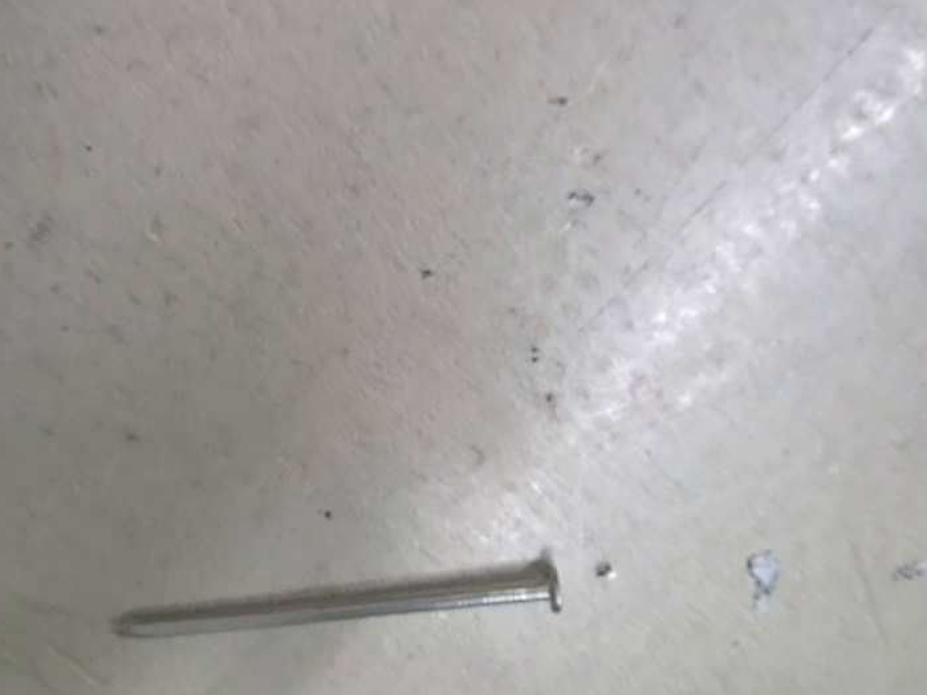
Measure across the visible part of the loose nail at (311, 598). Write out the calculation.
True size: about 7.1 cm
Endpoints: (125, 611), (559, 582)
Size in pixels = sqrt((559 - 125)^2 + (611 - 582)^2) = 435 px
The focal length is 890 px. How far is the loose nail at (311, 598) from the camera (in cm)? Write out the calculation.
Distance from the camera = focal length * true size / size in pixels = 890 * 7.1 / 435 = 14.5 cm
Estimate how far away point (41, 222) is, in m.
0.126
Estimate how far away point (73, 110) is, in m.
0.122
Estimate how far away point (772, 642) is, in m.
0.147
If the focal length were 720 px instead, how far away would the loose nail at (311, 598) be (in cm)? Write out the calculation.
Distance from the camera = focal length * true size / size in pixels = 720 * 7.1 / 435 = 11.8 cm
